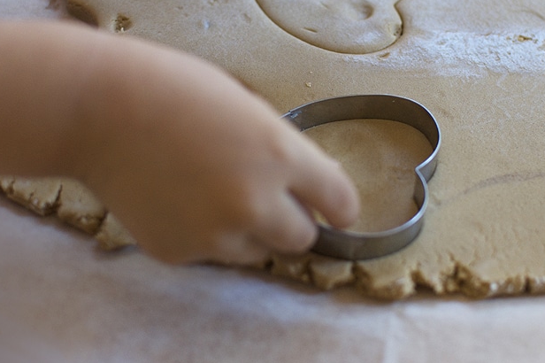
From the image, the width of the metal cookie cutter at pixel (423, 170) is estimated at 6 centimeters.
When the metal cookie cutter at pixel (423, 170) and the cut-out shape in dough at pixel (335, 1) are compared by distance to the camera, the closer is the metal cookie cutter.
